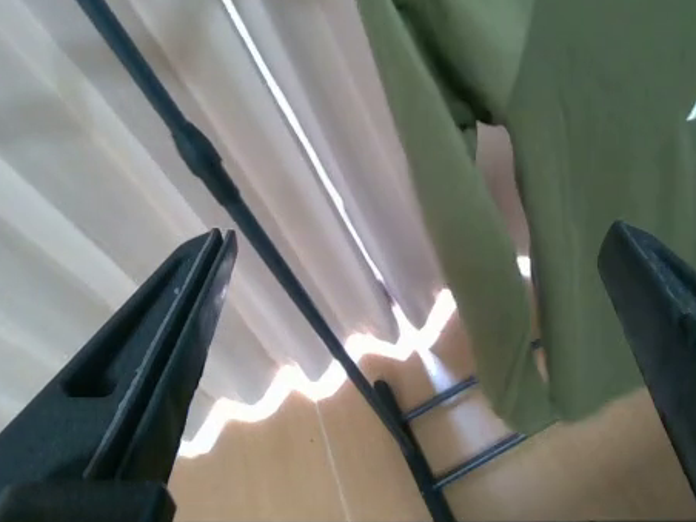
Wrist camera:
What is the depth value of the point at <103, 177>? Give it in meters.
Around 0.725 m.
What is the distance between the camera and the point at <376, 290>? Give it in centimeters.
Approximately 103.8 cm.
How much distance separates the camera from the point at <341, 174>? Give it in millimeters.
Estimated at 839 mm.
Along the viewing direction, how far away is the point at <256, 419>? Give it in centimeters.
122.4 cm.
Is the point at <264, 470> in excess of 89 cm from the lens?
Yes.
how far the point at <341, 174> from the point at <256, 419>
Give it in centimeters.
It's about 68.6 cm.
